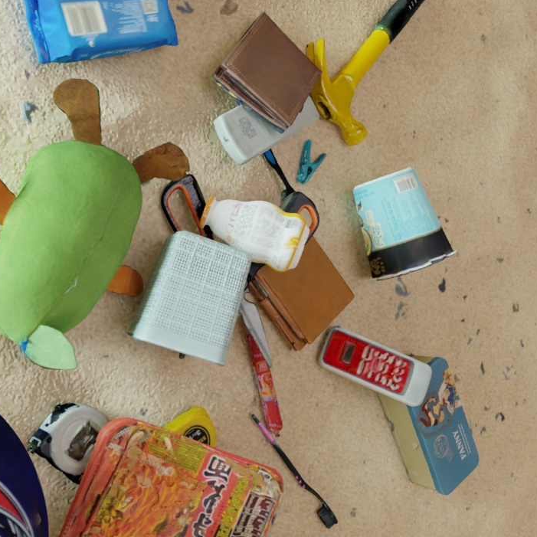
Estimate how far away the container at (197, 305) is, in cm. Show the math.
Edge pixels: (214, 240), (175, 352)
Actual size ≈ 11.6 cm
Size in pixels = √((214 − 175)² + (352 − 240)²) = 119 px
Focal length ≈ 700 px
Depth = focal length × actual size / size in pixels = 700 × 11.6 / 119 = 68.2 cm
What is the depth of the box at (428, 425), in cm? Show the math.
Edge pixels: (413, 356), (460, 483)
Actual size ≈ 17.7 cm
Size in pixels = √((460 − 413)² + (483 − 356)²) = 135 px
Depth = focal length × actual size / size in pixels = 700 × 17.7 / 135 = 91.8 cm
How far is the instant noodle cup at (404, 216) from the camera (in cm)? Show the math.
Edge pixels: (383, 176), (416, 270)
Actual size ≈ 12.5 cm
Size in pixels = √((416 − 383)² + (270 − 176)²) = 100 px
Depth = focal length × actual size / size in pixels = 700 × 12.5 / 100 = 87.5 cm
